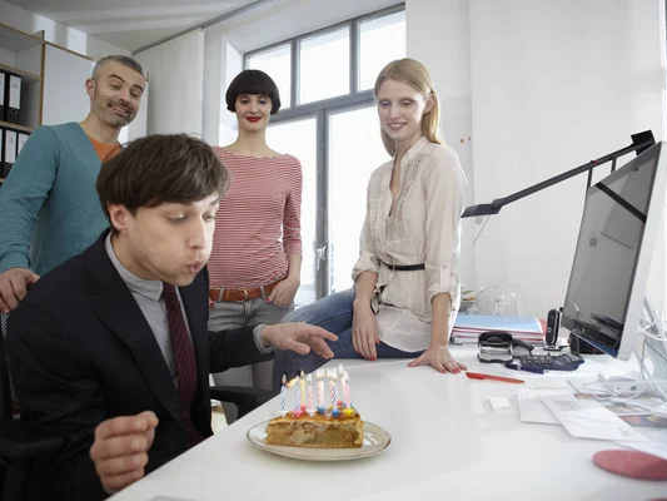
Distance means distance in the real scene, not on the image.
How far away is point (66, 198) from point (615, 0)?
2574 mm

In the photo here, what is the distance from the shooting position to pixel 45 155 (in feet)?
4.50

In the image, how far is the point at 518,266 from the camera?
2531mm

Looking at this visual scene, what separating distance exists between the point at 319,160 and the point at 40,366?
3.16 meters

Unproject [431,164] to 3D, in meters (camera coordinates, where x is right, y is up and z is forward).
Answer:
(0.26, 0.23, 1.29)

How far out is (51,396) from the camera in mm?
767

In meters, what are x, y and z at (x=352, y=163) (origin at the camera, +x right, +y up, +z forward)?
(0.14, 0.66, 3.68)

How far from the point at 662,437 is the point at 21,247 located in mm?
1359

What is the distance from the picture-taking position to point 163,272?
0.85m

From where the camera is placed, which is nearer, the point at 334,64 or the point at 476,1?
the point at 476,1

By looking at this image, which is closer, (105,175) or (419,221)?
(105,175)

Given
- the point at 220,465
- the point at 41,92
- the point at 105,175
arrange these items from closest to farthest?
the point at 220,465
the point at 105,175
the point at 41,92

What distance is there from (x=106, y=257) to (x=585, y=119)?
2360 mm

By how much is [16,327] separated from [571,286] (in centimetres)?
122

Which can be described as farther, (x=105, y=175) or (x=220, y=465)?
(x=105, y=175)

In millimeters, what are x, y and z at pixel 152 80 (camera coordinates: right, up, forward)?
(-1614, 1509, 4303)

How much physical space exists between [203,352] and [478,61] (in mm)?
2379

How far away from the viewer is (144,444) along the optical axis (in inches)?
21.7

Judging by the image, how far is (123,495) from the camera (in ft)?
1.64

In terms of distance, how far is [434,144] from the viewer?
4.42ft

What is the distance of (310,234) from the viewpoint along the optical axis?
12.5 feet

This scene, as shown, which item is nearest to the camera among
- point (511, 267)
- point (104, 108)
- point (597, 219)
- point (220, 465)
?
point (220, 465)

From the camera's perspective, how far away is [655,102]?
224cm
